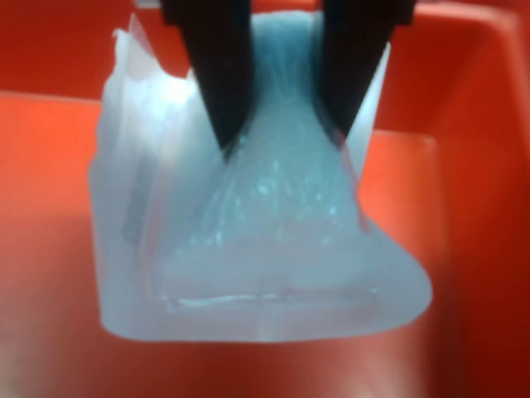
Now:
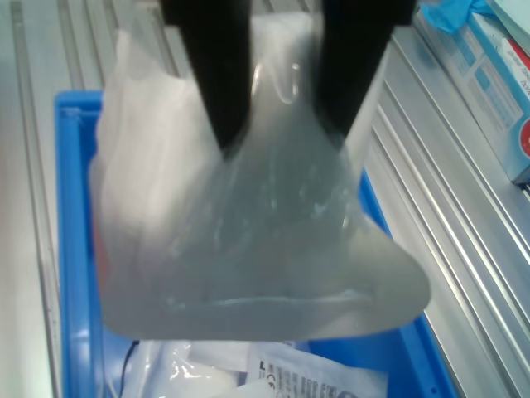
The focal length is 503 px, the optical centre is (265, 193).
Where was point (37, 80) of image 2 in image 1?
out of view
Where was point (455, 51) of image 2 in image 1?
out of view
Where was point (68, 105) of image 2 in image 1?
out of view
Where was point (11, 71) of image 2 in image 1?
out of view
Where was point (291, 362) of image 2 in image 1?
out of view
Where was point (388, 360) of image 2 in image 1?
out of view
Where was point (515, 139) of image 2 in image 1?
out of view
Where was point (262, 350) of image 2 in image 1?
out of view
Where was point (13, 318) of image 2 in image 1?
out of view
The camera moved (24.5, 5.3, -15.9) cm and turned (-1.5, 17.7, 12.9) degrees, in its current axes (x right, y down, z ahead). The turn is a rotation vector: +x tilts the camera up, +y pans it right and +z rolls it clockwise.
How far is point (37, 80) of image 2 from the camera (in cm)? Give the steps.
Match in image 1: out of view, so can't triangulate
Estimated depth: about 41.2 cm
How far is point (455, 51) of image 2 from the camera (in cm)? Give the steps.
Match in image 1: out of view, so can't triangulate
Estimated depth: about 52.5 cm
